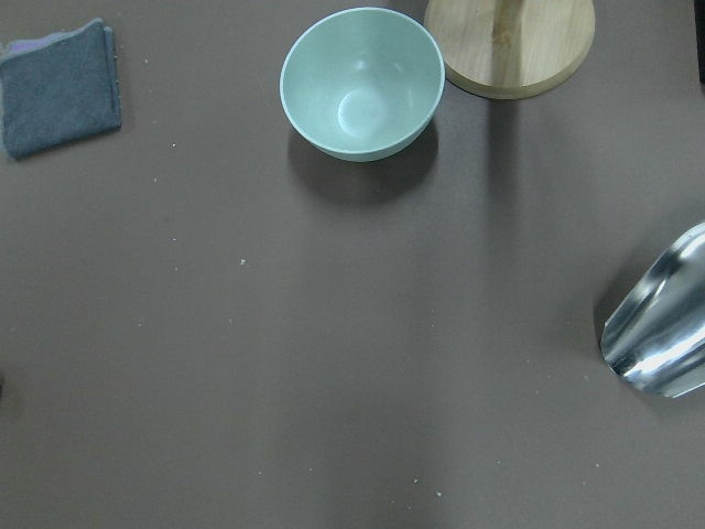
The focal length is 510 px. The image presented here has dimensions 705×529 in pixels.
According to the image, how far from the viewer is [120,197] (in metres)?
0.481

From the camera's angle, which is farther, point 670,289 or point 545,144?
point 545,144

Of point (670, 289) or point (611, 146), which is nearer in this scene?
point (670, 289)

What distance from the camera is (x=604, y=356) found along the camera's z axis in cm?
38.5

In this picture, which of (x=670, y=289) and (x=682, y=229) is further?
(x=682, y=229)

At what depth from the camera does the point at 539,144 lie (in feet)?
1.432

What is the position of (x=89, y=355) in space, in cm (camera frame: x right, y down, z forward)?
(-23.3, 8.2, 44.8)

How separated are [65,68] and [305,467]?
45.3 centimetres

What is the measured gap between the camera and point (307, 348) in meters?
0.423

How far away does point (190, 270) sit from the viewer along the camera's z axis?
454 millimetres

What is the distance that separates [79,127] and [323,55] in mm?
250

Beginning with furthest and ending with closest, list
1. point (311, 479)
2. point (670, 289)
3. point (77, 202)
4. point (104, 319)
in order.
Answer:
point (77, 202) > point (104, 319) > point (311, 479) > point (670, 289)

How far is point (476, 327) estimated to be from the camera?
408 millimetres

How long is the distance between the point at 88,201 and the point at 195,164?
4.31 inches

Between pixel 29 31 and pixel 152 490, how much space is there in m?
0.491

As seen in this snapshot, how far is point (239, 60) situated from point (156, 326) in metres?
0.267

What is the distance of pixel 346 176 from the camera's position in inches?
17.89

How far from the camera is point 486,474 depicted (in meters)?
0.382

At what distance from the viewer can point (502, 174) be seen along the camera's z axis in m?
0.435

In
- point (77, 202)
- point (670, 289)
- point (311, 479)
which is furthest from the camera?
point (77, 202)

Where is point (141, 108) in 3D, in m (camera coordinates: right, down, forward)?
(-0.209, -0.152, 0.502)

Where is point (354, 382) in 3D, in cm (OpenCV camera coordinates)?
(0.0, 9.7, 41.1)

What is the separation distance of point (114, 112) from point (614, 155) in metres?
0.459
